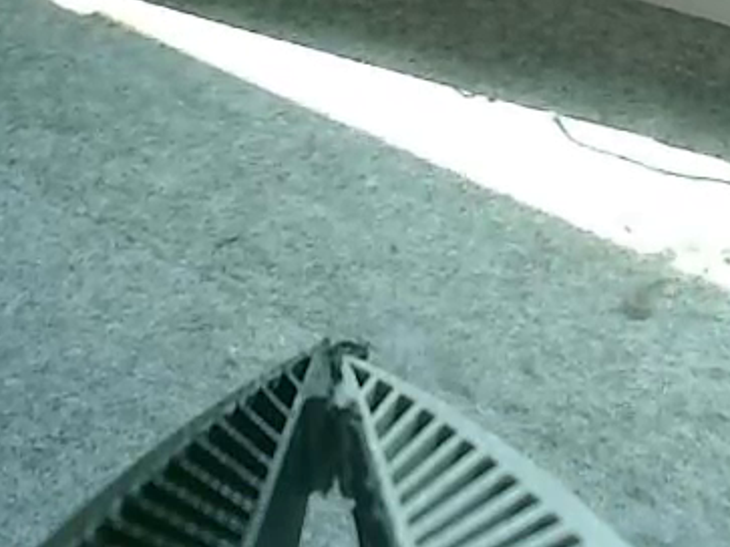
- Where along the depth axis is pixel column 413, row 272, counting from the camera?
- 358mm
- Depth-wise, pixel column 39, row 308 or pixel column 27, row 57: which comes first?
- Pixel column 39, row 308
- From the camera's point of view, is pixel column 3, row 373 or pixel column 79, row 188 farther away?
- Pixel column 79, row 188
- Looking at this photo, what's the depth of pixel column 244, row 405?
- 118mm
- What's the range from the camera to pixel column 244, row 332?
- 337mm
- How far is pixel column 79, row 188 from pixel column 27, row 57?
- 109mm
